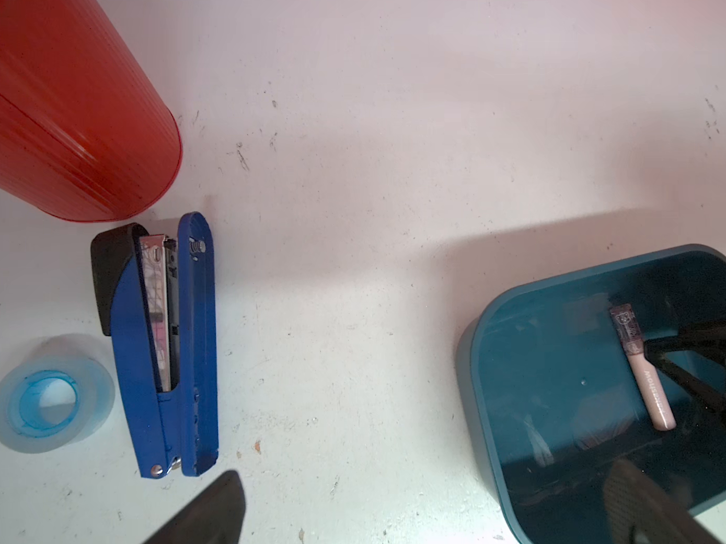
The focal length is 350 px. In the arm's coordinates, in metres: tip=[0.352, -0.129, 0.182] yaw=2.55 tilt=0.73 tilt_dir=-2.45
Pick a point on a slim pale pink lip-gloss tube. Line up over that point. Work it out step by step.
Slim pale pink lip-gloss tube: pixel (621, 314)
Where the gripper would land: (353, 421)
Error right in the picture: about 0.230 m
Error up in the picture: about 0.080 m
Picture right, in the arm's axes = (cos(yaw), sin(yaw)) = (cos(2.55), sin(2.55)) = (-0.830, 0.558)
Picture up, in the arm's axes = (-sin(yaw), cos(yaw)) = (-0.558, -0.830)
Move = error right * picture right + error up * picture up = 0.230 * (-0.830, 0.558) + 0.080 * (-0.558, -0.830) = (-0.236, 0.062) m
Target = tip + move = (0.352, -0.129) + (-0.236, 0.062) = (0.116, -0.067) m
Length of the move = sqrt((-0.236)^2 + 0.062^2) = 0.244 m
Lined up to begin with (within 0.02 m)? 0.244 >= 0.02, so no
